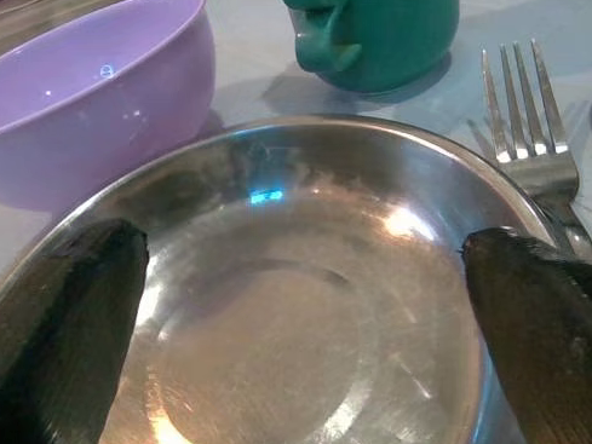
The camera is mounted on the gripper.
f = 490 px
From this vantage point, how far off is the spot at pixel 248,382?
5.5 in

How far is the spot at pixel 427,80 beyond the spot at pixel 515,223 as seen from the camera?
4.4 in

In this picture, how far from the camera is the spot at pixel 120,22?
10.3 in

The spot at pixel 379,183 closer than 13 in to the lens? (Y/N)
Y

distance from camera to the spot at pixel 239,176?
7.2 in

Range to the spot at pixel 179,350?
6.0 in

